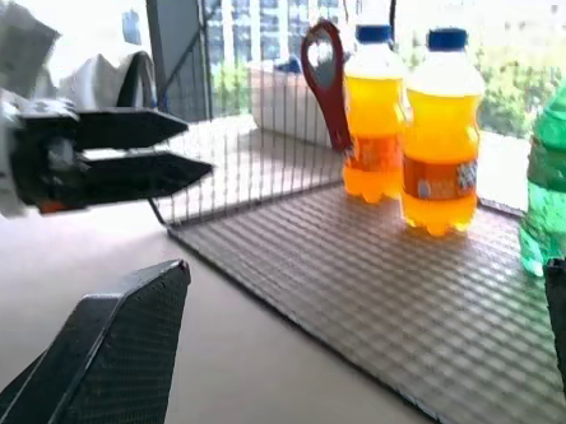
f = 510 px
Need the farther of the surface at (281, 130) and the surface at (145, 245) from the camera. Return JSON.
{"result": "surface at (281, 130)"}
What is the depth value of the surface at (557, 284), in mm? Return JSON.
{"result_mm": 90}
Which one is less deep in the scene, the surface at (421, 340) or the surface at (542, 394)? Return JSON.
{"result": "surface at (542, 394)"}
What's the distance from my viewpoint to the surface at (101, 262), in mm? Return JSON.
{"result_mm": 374}
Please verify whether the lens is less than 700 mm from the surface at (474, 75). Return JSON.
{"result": true}
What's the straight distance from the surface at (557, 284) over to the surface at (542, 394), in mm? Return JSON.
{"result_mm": 187}
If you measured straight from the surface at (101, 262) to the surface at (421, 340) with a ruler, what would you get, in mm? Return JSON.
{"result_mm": 233}
